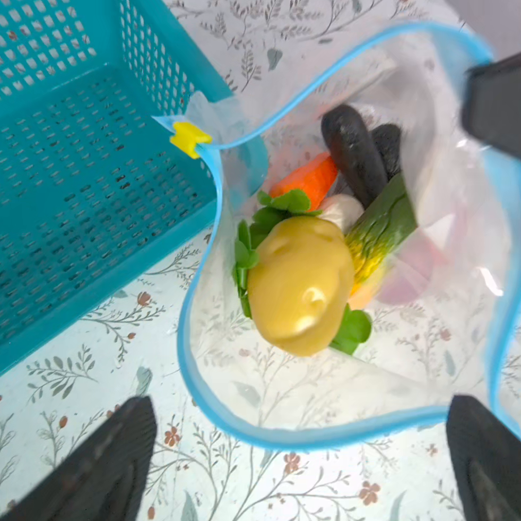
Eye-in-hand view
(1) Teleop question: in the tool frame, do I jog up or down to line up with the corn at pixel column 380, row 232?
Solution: down
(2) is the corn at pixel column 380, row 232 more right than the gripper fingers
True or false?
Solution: True
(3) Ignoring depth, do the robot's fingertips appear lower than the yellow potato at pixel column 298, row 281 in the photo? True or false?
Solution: True
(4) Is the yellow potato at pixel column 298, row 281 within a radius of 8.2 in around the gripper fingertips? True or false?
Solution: True
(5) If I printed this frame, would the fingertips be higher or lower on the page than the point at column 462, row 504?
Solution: Higher
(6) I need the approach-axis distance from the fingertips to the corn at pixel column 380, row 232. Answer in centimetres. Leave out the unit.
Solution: 17.1
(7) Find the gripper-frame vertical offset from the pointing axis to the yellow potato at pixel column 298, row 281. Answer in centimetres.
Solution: down: 4.0
